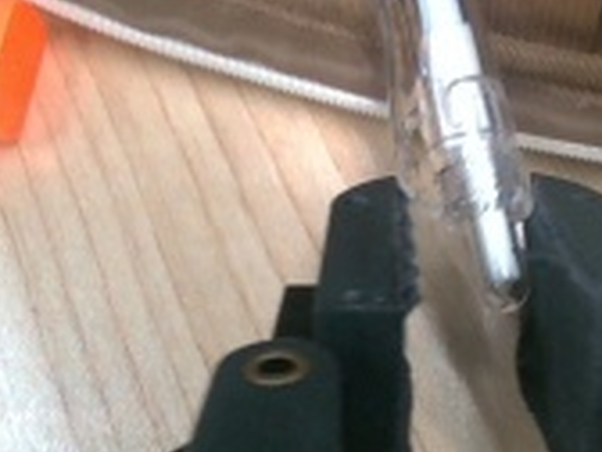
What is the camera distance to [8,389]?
0.123m

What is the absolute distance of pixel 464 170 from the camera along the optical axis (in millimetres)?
90

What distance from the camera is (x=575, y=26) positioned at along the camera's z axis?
0.114 metres

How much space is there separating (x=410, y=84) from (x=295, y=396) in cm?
4.6

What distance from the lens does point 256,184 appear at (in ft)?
0.416

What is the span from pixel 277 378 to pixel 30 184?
80mm

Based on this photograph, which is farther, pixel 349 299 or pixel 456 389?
pixel 456 389

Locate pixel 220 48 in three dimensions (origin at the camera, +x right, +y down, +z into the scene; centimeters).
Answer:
(-1.3, -3.0, 13.4)

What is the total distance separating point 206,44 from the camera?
135 mm

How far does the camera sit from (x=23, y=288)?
128mm

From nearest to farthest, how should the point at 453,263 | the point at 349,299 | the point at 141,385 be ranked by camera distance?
the point at 349,299, the point at 453,263, the point at 141,385

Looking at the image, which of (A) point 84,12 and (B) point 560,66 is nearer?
(B) point 560,66

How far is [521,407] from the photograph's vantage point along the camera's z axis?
10.7 centimetres

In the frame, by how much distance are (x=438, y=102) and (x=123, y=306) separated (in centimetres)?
6.0

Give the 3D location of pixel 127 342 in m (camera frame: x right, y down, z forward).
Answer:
(-0.026, 0.017, 0.122)

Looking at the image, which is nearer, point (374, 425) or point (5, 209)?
point (374, 425)

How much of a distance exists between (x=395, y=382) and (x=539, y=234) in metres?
0.024

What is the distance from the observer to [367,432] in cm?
7.4

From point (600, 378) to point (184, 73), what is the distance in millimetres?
92

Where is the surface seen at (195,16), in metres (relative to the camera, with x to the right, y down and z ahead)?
(-0.018, -0.036, 0.137)

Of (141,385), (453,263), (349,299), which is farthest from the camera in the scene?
(141,385)

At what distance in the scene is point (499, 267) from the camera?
85 millimetres
